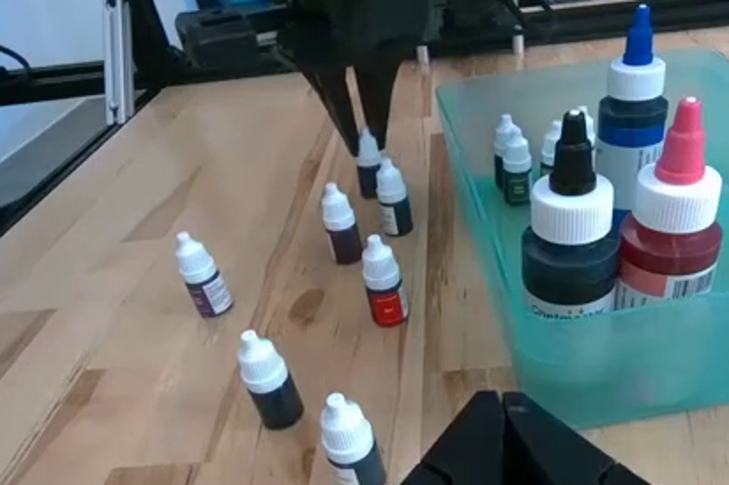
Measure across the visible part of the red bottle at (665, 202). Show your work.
Real size ≈ 2.6 cm
Edge pixels: (636, 201), (717, 206)
Size in pixels = √((717 − 636)² + (206 − 201)²) = 81 px
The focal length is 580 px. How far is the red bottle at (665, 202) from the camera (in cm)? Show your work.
Depth = focal length × real size ÷ size in pixels = 580 × 2.6 ÷ 81 = 18.6 cm
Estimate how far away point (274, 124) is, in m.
0.54
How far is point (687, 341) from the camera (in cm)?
19.9
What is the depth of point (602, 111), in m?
0.30
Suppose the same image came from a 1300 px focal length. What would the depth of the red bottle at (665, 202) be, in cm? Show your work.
Depth = focal length × real size ÷ size in pixels = 1300 × 2.6 ÷ 81 = 41.7 cm
